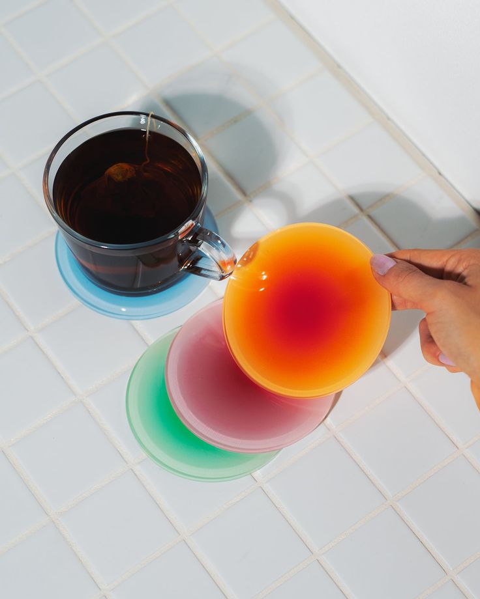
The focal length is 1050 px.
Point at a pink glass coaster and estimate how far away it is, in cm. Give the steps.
Position in the image: (230, 394)
Opposite edges: (171, 346), (294, 442)
Span in the image = sqrt((294 - 171)^2 + (442 - 346)^2) = 156 px
Physical span ≈ 9.3 cm
Depth = focal length * physical span / span in the image = 1050 * 9.3 / 156 = 62.6 cm
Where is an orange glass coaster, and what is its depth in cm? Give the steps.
Position in the image: (305, 311)
Opposite edges: (293, 396), (317, 224)
Span in the image = sqrt((317 - 293)^2 + (396 - 224)^2) = 174 px
Physical span ≈ 10.0 cm
Depth = focal length * physical span / span in the image = 1050 * 10.0 / 174 = 60.3 cm
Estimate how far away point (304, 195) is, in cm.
67.9
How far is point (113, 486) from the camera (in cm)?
62.9
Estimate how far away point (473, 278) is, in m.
0.600
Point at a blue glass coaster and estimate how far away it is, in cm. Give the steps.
Position in the image: (128, 302)
Opposite edges: (65, 284), (201, 292)
Span in the image = sqrt((201 - 65)^2 + (292 - 284)^2) = 136 px
Physical span ≈ 8.4 cm
Depth = focal length * physical span / span in the image = 1050 * 8.4 / 136 = 64.9 cm
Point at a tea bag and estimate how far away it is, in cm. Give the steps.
Position in the image: (127, 187)
Opposite edges: (84, 200), (160, 170)
Span in the image = sqrt((160 - 84)^2 + (200 - 170)^2) = 82 px
Physical span ≈ 4.5 cm
Depth = focal length * physical span / span in the image = 1050 * 4.5 / 82 = 57.6 cm
